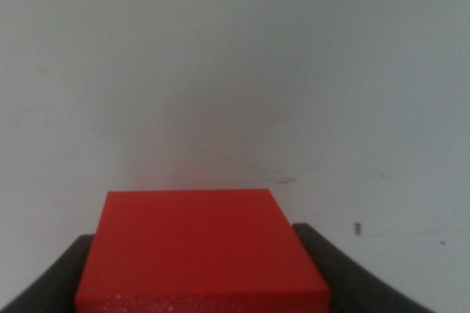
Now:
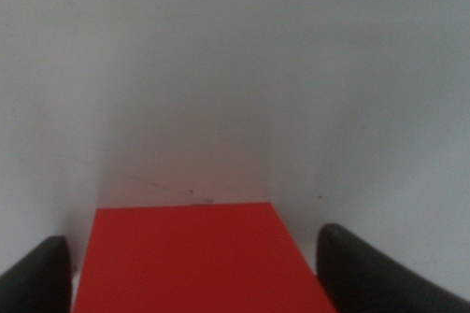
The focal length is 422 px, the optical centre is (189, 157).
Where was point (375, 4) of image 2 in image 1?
[424, 22]
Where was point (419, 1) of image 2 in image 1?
[458, 19]
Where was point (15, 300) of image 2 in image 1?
on the gripper
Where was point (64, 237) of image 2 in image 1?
on the gripper
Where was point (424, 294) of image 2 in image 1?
on the gripper
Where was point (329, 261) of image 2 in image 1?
on the gripper
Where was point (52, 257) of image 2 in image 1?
on the gripper
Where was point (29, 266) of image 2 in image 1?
on the gripper
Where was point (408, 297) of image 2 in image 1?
on the gripper
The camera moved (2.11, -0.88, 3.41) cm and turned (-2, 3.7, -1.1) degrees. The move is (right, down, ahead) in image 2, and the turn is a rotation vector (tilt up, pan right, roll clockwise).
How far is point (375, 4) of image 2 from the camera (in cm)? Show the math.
In image 1: (424, 22)
Lens distortion: small
Corrected for the turn = (424, 22) rotated by (2, -3.7, 1.1) degrees = (395, 15)
Parallax in x = 395 - 375 = 20 px
Pixels from centre = 395 - 189 = 206 px
Depth = (focal length · move right - pixels from centre · move ahead) / parallax = (422 · 2.11 - 206 · 3.41) / 20 = (890.42 - 702.46) / 20 = 187.96 / 20 = 9.4 cm
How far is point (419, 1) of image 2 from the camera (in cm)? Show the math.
In image 1: (458, 19)
Lens distortion: small
Corrected for the turn = (458, 19) rotated by (2, -3.7, 1.1) degrees = (427, 13)
Parallax in y = 13 - 1 = 12 px
Pixels from centre = 13 - 157 = -144 px
Depth = (focal length · move down - pixels from centre · move ahead) / parallax = (422 · (-0.88) - (-144) · 3.41) / 12 = (-371.36 - (-491.04)) / 12 = 119.68 / 12 = 10.0 cm
